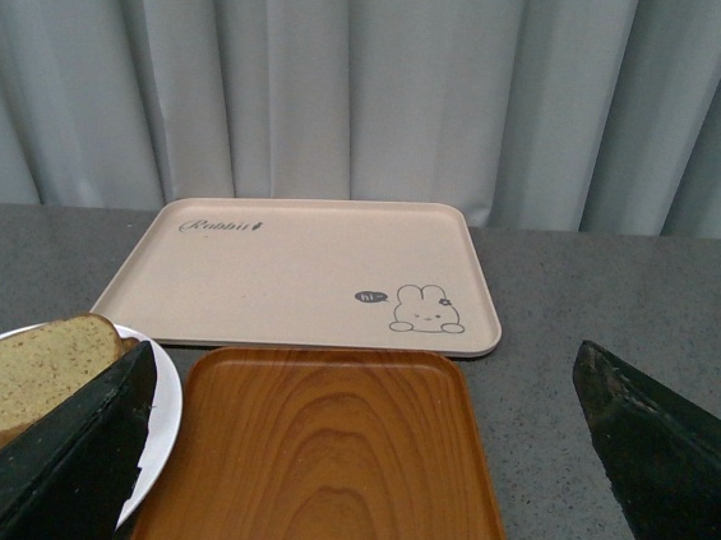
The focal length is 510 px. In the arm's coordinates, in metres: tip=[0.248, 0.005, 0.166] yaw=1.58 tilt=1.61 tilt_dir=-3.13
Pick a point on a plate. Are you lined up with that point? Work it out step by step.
Plate: pixel (166, 406)
Spot straight below the gripper: below the picture
Gap right in the picture ≈ -0.118 m
Gap up in the picture ≈ 0.181 m
Picture right, in the arm's axes = (cos(yaw), sin(yaw)) = (cos(1.58), sin(1.58)) = (-0.009, 1.000)
Picture up, in the arm's axes = (-sin(yaw), cos(yaw)) = (-1.000, -0.009)
Move = gap right × picture right + gap up × picture up = -0.118 × (-0.009, 1.000) + 0.181 × (-1.000, -0.009) = (-0.180, -0.120) m
New position = tip + move = (0.248, 0.005) + (-0.180, -0.120) = (0.068, -0.115) m
Distance to move = √((-0.180)² + (-0.120)²) = 0.216 m
Lined up (within 0.02 m)? 0.216 ≥ 0.02, so no
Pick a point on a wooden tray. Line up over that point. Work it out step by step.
Wooden tray: pixel (328, 443)
Spot straight below the gripper: below the picture
Gap right in the picture ≈ -0.004 m
Gap up in the picture ≈ 0.173 m
Picture right, in the arm's axes = (cos(yaw), sin(yaw)) = (cos(1.58), sin(1.58)) = (-0.009, 1.000)
Picture up, in the arm's axes = (-sin(yaw), cos(yaw)) = (-1.000, -0.009)
Move = gap right × picture right + gap up × picture up = -0.004 × (-0.009, 1.000) + 0.173 × (-1.000, -0.009) = (-0.173, -0.006) m
New position = tip + move = (0.248, 0.005) + (-0.173, -0.006) = (0.075, -0.001) m
Distance to move = √((-0.173)² + (-0.006)²) = 0.173 m
Lined up before the move (within 0.02 m)? 0.173 ≥ 0.02, so no
